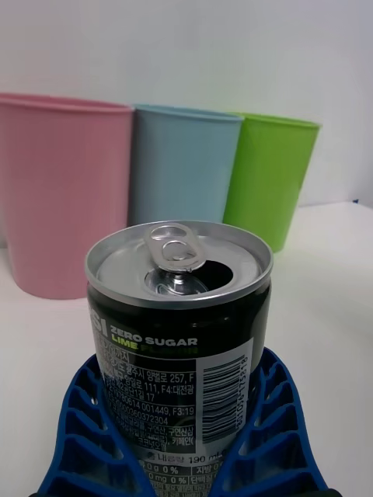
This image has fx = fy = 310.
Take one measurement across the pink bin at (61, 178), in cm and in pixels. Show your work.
Physical size ≈ 26.4 cm
Edges: (55, 298), (66, 99)
Size in the image = √((66 - 55)² + (298 - 99)²) = 199 px
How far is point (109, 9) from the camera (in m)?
0.40
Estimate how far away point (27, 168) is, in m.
0.30
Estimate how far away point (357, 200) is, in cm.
94.3
